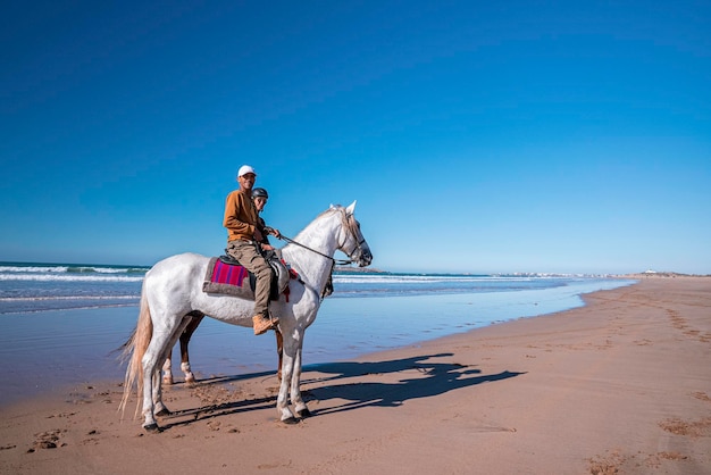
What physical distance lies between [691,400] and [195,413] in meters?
6.83

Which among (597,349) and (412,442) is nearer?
(412,442)

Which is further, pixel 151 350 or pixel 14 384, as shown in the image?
pixel 14 384

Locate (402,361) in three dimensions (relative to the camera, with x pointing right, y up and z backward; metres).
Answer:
(1.02, -2.69, -8.73)

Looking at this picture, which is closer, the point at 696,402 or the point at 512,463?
the point at 512,463

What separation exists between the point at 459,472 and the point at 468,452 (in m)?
0.43

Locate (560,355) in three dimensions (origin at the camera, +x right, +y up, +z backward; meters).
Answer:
(4.57, -2.62, -8.99)

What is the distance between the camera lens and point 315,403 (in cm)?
580

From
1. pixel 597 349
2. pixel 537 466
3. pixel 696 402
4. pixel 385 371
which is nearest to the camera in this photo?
pixel 537 466

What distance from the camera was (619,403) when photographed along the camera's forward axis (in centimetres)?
555

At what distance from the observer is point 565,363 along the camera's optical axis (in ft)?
26.8

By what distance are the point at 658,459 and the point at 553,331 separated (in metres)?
9.75

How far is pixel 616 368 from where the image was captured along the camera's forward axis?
761cm

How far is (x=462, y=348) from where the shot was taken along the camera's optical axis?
33.8 feet

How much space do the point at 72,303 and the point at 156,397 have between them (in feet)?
44.7

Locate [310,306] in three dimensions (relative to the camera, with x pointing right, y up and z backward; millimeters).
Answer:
(-598, -916, -5371)

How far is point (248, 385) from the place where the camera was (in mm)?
6613

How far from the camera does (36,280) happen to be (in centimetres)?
2814

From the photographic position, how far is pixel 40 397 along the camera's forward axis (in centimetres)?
555

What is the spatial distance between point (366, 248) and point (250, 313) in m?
1.87

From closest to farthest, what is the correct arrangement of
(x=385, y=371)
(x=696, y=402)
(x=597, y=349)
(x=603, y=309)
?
(x=696, y=402)
(x=385, y=371)
(x=597, y=349)
(x=603, y=309)

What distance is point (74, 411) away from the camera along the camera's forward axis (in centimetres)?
509

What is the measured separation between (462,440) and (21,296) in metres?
20.1
